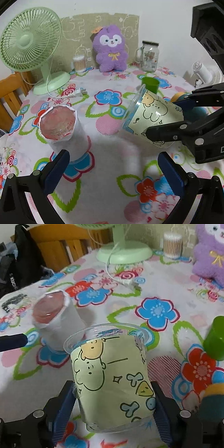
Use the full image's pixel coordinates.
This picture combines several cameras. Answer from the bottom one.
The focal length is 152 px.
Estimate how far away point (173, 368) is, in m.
0.192
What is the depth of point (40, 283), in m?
0.617
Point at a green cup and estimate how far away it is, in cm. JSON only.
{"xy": [222, 337], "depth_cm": 16.5}
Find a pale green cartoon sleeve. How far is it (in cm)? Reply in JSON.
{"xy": [110, 382], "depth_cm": 9.0}
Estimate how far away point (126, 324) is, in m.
0.245
